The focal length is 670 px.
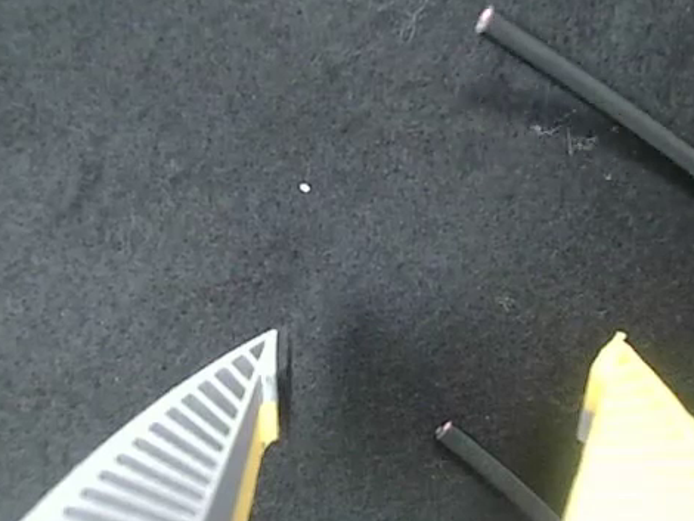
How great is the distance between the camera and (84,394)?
0.14 metres

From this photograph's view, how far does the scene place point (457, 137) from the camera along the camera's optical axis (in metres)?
0.14

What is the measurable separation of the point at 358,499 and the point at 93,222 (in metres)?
0.08

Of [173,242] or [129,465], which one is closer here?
[129,465]

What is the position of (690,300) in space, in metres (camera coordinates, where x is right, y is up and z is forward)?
(0.074, -0.009, 0.150)

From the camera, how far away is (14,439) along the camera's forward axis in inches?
5.70

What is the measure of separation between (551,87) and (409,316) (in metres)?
0.06

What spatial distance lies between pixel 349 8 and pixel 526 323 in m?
0.08

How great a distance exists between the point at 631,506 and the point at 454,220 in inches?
2.82

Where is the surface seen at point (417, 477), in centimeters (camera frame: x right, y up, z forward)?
(1.5, -4.8, 15.0)

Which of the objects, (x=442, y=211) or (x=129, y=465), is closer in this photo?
(x=129, y=465)

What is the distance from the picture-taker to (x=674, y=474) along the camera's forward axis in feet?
0.30

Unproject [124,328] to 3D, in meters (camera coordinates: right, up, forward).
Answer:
(-0.048, -0.015, 0.144)

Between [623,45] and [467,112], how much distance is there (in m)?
0.04

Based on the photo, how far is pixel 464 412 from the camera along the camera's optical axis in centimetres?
14.9

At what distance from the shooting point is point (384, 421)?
5.85 inches

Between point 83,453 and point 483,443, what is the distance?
0.288 ft

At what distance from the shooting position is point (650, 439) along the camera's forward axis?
0.331 feet

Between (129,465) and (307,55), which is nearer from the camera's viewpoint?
(129,465)

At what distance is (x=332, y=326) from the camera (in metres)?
0.15

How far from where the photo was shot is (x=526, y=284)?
0.483 ft
